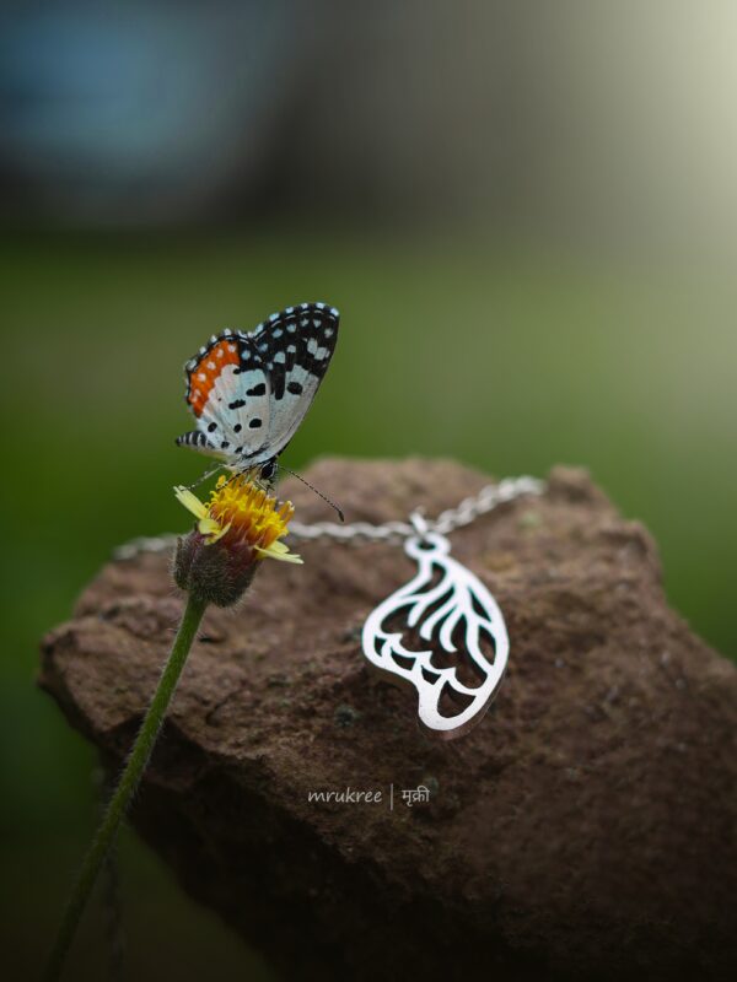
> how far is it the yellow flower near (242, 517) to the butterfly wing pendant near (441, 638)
3.0 cm
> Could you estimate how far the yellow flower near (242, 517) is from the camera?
15.5 cm
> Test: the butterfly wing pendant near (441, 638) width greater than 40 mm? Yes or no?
no
